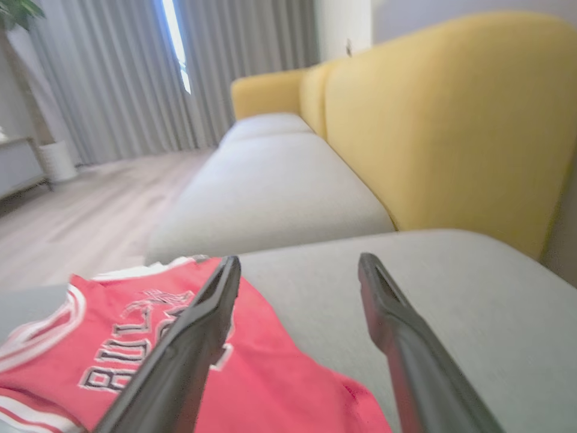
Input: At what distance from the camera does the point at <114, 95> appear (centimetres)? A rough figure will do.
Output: 338 centimetres
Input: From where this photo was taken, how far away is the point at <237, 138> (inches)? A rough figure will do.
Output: 68 inches
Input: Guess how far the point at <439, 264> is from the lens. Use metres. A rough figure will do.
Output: 0.38 metres
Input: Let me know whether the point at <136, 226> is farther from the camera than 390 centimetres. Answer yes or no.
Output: no
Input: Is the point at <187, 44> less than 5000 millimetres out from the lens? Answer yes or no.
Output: yes
